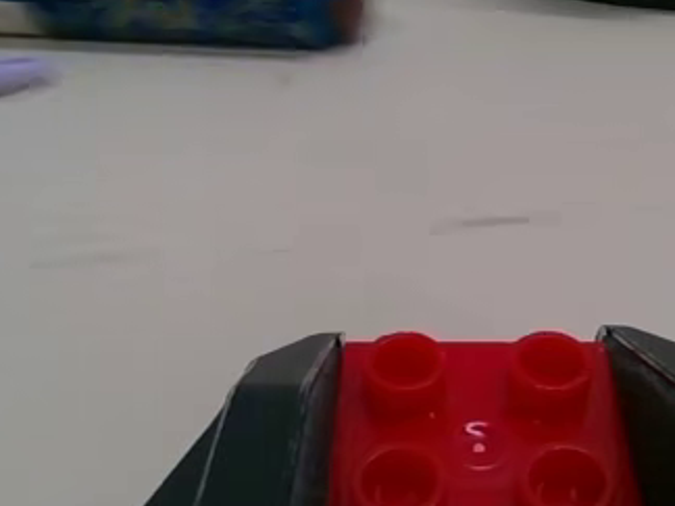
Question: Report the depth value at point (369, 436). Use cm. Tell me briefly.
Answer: The range from the camera to point (369, 436) is 8.4 cm.

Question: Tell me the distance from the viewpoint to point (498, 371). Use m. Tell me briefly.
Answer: The depth of point (498, 371) is 0.089 m.

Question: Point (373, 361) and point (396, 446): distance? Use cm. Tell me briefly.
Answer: distance from point (373, 361) to point (396, 446) is roughly 1.2 cm

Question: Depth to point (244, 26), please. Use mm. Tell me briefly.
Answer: The distance from the camera to point (244, 26) is 328 mm.

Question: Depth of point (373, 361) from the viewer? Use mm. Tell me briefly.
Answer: From the lens, point (373, 361) is about 87 mm away.

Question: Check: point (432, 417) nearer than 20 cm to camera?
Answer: Yes.

